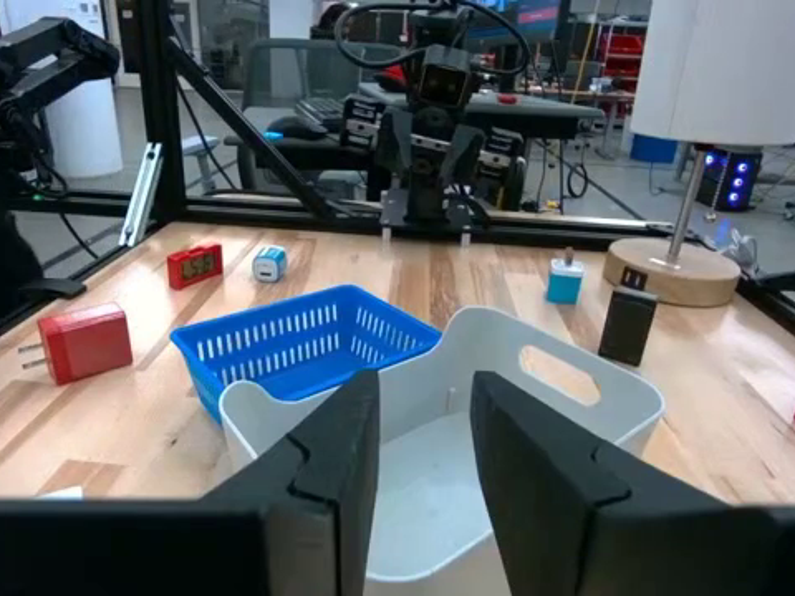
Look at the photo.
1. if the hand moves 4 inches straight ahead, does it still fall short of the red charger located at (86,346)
yes
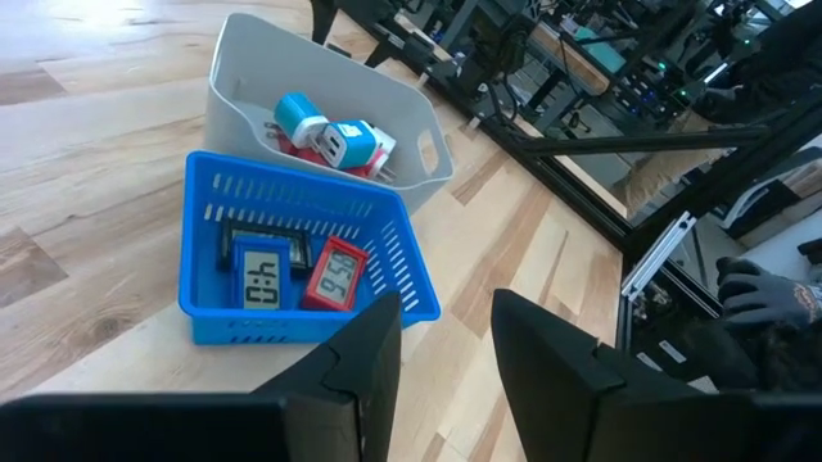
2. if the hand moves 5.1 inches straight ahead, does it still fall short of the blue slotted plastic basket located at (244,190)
yes
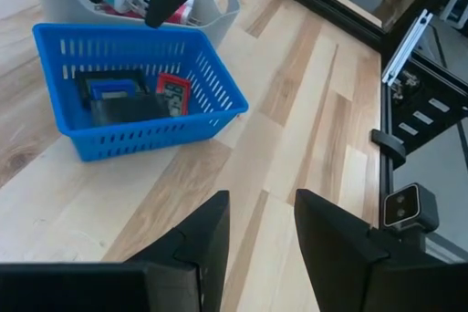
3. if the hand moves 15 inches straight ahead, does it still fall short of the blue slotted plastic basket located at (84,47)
no
